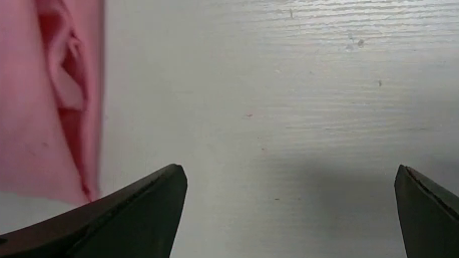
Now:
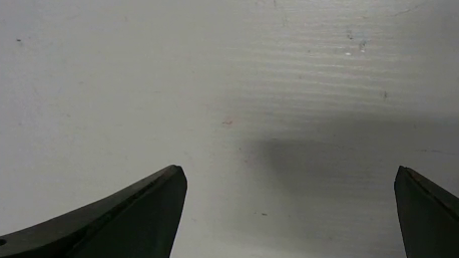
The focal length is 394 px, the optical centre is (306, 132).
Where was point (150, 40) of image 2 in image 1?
[186, 48]
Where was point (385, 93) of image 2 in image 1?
[379, 82]
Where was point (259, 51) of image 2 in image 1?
[276, 52]
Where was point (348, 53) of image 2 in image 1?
[349, 50]
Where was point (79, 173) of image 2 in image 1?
[108, 172]
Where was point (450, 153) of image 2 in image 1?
[435, 130]
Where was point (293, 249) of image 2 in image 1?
[302, 232]
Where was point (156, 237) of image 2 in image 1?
on the gripper
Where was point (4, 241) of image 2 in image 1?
on the gripper
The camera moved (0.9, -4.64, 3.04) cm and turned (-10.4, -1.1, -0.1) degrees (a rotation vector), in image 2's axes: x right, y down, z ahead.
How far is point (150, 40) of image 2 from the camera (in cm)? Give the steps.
In image 1: (186, 48)
Lens distortion: small
Corrected for the turn = (186, 48) rotated by (10.4, 1.1, 0.1) degrees = (188, -30)
Shift in y = -30 - 40 = -70 px
Pixels from centre = -30 - 132 = -162 px
Depth = (focal length × move down - pixels from centre × move ahead) / shift = (394 × (-4.64) - (-162) × 3.04) / (-70) = (-1828.16 - (-492.48)) / (-70) = -1335.68 / (-70) = 19.1 cm
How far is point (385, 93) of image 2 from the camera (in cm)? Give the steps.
In image 1: (379, 82)
Lens distortion: small
Corrected for the turn = (379, 82) rotated by (10.4, 1.1, 0.1) degrees = (390, 7)
Shift in y = 7 - 93 = -86 px
Pixels from centre = 7 - 132 = -125 px
Depth = (focal length × move down - pixels from centre × move ahead) / shift = (394 × (-4.64) - (-125) × 3.04) / (-86) = (-1828.16 - (-380)) / (-86) = -1448.16 / (-86) = 16.8 cm
